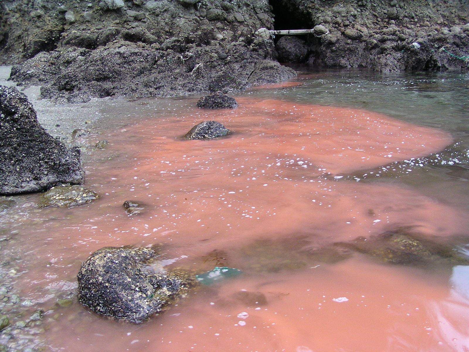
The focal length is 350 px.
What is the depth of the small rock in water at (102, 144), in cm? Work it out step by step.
Edges: (96, 148), (106, 140)
True size ≈ 20.0 cm
Size in the image = √((106 − 96)² + (148 − 140)²) = 13 px
Distance from the camera = focal length × true size / size in the image = 350 × 20.0 / 13 = 538.5 cm
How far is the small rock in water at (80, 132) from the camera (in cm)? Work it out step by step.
Edges: (71, 133), (89, 131)
True size ≈ 32.6 cm
Size in the image = √((89 − 71)² + (133 − 131)²) = 18 px
Distance from the camera = focal length × true size / size in the image = 350 × 32.6 / 18 = 633.9 cm
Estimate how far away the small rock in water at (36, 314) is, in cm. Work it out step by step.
Edges: (30, 319), (42, 309)
True size ≈ 10.1 cm
Size in the image = √((42 − 30)² + (319 − 309)²) = 16 px
Distance from the camera = focal length × true size / size in the image = 350 × 10.1 / 16 = 220.9 cm
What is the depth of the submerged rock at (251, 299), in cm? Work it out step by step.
Edges: (235, 297), (266, 299)
True size ≈ 20.6 cm
Size in the image = √((266 − 235)² + (299 − 297)²) = 31 px
Distance from the camera = focal length × true size / size in the image = 350 × 20.6 / 31 = 232.6 cm
